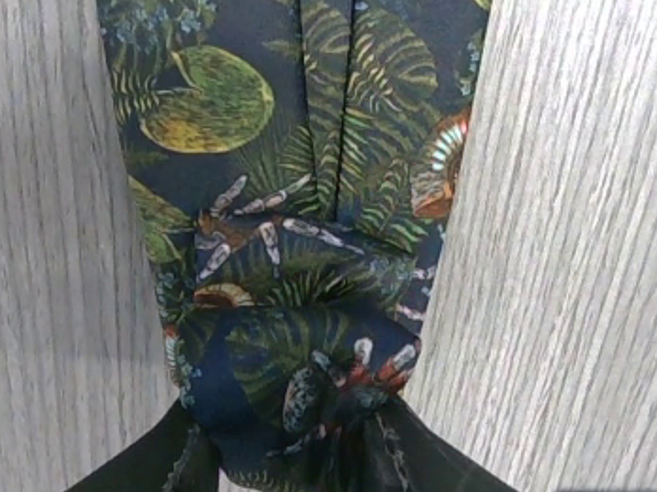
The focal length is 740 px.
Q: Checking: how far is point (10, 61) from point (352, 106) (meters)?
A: 0.061
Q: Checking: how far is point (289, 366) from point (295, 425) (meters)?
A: 0.010
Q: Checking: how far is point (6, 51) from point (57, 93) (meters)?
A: 0.011
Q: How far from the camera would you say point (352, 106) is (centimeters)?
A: 12.6
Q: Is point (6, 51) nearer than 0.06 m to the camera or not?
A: Nope
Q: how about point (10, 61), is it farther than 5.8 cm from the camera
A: Yep
